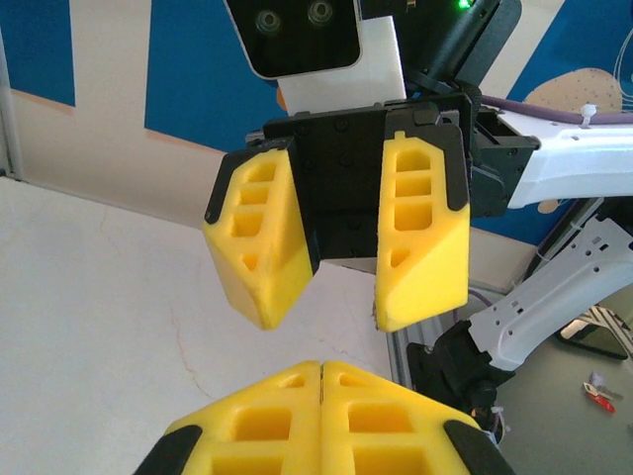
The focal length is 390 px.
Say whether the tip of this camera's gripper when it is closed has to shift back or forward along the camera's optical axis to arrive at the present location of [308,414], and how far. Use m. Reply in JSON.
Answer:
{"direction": "back", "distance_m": 0.026}

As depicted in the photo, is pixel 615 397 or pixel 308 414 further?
pixel 615 397

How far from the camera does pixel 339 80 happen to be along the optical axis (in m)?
0.155

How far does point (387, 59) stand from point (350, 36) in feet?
0.065

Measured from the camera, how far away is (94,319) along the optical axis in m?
0.499

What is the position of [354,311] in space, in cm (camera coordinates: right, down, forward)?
(6.3, 12.5, 65.5)

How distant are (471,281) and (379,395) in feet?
2.681

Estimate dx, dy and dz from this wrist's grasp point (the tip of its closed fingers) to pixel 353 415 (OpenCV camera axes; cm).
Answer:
(0.5, -0.2, -2.3)

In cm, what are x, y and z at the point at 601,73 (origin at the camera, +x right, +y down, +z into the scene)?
(42.6, -24.4, 57.7)

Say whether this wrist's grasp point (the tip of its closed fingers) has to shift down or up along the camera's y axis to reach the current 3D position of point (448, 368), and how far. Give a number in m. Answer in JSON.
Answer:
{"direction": "down", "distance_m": 0.130}

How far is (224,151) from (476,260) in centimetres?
54.2

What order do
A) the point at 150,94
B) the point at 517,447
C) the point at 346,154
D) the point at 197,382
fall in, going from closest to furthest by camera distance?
the point at 346,154 → the point at 197,382 → the point at 517,447 → the point at 150,94

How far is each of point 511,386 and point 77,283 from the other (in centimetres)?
68.2

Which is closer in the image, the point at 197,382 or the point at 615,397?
the point at 197,382

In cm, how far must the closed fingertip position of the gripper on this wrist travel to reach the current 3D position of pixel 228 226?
5.7

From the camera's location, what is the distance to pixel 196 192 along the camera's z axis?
723 millimetres

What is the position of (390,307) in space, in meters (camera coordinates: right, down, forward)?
(0.018, 0.018, 0.097)

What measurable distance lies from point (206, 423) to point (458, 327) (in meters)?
0.477

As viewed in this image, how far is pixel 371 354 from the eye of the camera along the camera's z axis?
1.944 ft

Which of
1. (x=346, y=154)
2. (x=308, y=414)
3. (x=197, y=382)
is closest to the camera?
(x=308, y=414)

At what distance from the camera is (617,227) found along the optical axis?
370 mm

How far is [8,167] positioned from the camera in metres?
0.679

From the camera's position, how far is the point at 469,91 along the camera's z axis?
0.720 feet

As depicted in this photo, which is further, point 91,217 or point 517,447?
point 91,217

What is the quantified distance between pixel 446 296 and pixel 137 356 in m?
0.469

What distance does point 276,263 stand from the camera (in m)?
0.117

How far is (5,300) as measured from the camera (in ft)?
1.576
